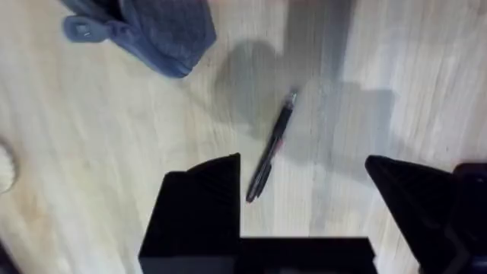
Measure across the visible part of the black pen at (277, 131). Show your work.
Physical size ≈ 14.6 cm
Edges: (250, 202), (295, 89)
Apparent size = sqrt((295 - 250)^2 + (202 - 89)^2) = 122 px
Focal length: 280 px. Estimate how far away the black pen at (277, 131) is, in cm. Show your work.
Depth = focal length * physical size / apparent size = 280 * 14.6 / 122 = 33.5 cm
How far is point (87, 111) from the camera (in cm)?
32.4
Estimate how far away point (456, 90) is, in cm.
27.2
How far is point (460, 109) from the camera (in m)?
0.279
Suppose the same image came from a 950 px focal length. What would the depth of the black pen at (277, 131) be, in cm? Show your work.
Depth = focal length * physical size / apparent size = 950 * 14.6 / 122 = 113.7 cm
